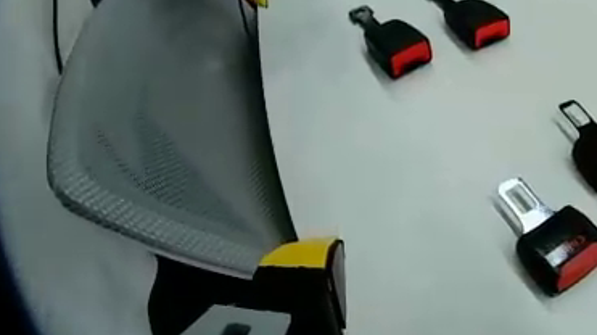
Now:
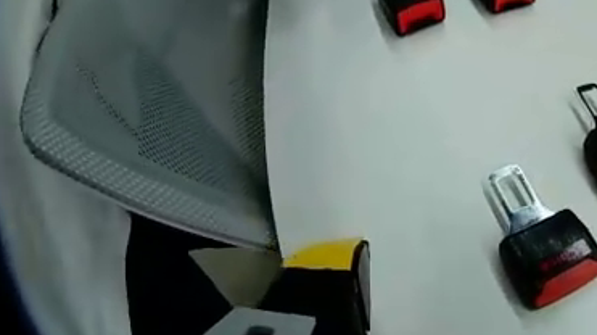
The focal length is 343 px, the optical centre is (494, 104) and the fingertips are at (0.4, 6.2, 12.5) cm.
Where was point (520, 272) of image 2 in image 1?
[537, 265]
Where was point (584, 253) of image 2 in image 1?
[591, 238]
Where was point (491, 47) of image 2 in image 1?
[476, 80]
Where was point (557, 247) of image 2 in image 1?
[567, 237]
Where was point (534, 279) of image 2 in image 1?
[552, 267]
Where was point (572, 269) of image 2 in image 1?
[582, 253]
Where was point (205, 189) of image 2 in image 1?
[225, 230]
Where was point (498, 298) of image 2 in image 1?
[518, 290]
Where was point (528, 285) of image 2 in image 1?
[547, 274]
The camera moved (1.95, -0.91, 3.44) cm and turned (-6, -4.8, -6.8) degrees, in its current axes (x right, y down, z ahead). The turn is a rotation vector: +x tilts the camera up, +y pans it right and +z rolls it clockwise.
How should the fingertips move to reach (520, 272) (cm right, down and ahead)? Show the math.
Same point in image 1: (537, 265)
Lens distortion: noticeable, but triangulation still works here
Corrected for the turn = (537, 265) rotated by (6, 4.8, 6.8) degrees = (547, 230)
Shift in y = 230 - 272 = -42 px
Pixels from centre = 230 - 104 = 126 px
Depth = (focal length * move down - pixels from centre * move ahead) / shift = (343 * (-0.91) - 126 * 3.44) / (-42) = (-312.13 - 433.44) / (-42) = -745.57 / (-42) = 17.8 cm
Right of the camera ~ 1.5 cm
Down from the camera ~ 9.6 cm
From the fingertips = (right, down, depth) - fingertips = (1.5, 9.6, 17.8) - (0.4, 6.2, 12.5) = (1.1, 3.4, 5.3) cm
Would closing now pinch that exact spot? no
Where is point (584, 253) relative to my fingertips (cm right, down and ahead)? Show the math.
Same point in image 1: (591, 238)
Lens distortion: noticeable, but triangulation still works here
Corrected for the turn = (591, 238) rotated by (6, 4.8, 6.8) degrees = (604, 213)
Shift in y = 213 - 253 = -40 px
Pixels from centre = 213 - 104 = 109 px
Depth = (focal length * move down - pixels from centre * move ahead) / shift = (343 * (-0.91) - 109 * 3.44) / (-40) = (-312.13 - 374.96) / (-40) = -687.09 / (-40) = 17.2 cm
Right of the camera ~ 5.0 cm
Down from the camera ~ 8.3 cm
From the fingertips = (right, down, depth) - fingertips = (5.0, 8.3, 17.2) - (0.4, 6.2, 12.5) = (4.6, 2.1, 4.7) cm
Would closing now pinch that exact spot? no
